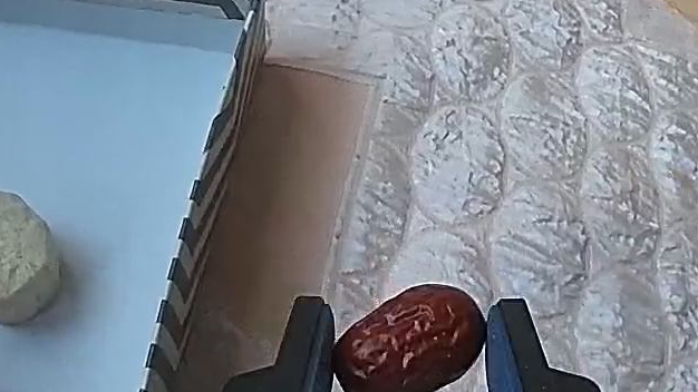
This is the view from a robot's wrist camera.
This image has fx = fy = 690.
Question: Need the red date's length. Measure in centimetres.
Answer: 2.7 cm.

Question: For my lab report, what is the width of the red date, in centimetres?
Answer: 1.8 cm.

